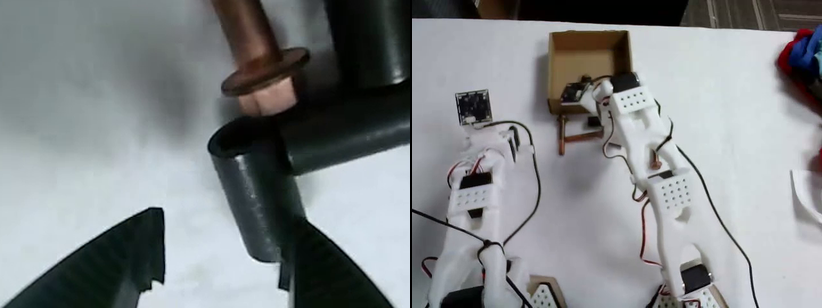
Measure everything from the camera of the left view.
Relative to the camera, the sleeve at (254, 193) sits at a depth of 0.123 meters.
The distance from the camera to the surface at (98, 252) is 0.114 meters.
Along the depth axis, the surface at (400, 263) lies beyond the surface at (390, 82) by 0.035 meters.
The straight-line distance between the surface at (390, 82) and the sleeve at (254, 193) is 0.039 meters.
